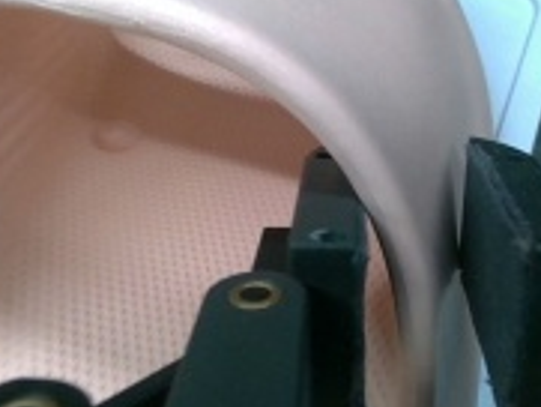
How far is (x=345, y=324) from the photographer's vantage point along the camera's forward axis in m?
0.075

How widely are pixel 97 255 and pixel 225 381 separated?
78 mm

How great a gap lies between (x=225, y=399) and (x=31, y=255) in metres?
0.096

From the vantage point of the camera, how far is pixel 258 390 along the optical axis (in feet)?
0.186

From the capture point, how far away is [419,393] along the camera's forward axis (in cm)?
8.6

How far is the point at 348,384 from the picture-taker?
7.7cm

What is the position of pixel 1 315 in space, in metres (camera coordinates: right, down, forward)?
(-0.048, 0.020, 0.126)

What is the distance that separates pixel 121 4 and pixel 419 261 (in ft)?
0.156

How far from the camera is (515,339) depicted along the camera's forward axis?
0.232ft

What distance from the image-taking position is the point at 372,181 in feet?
0.263

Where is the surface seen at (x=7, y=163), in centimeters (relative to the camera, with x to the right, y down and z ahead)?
(-4.4, -0.7, 11.6)

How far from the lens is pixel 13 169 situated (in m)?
0.118

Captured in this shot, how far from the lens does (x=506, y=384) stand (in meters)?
0.074

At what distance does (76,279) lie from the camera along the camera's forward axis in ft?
0.419

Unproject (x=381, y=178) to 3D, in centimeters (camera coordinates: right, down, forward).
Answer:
(1.4, -0.3, 8.0)
